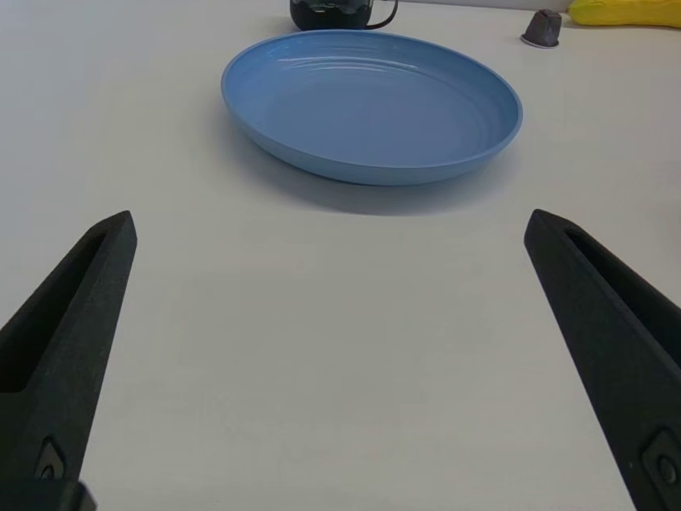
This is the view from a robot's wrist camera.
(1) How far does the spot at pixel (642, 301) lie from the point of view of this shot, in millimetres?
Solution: approx. 92 mm
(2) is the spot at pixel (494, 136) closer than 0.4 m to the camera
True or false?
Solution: true
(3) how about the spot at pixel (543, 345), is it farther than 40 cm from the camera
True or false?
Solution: false
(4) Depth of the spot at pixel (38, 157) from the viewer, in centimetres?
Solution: approx. 30.7 cm
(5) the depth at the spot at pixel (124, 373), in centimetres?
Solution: approx. 20.3 cm
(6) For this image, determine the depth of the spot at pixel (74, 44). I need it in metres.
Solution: approx. 0.434 m
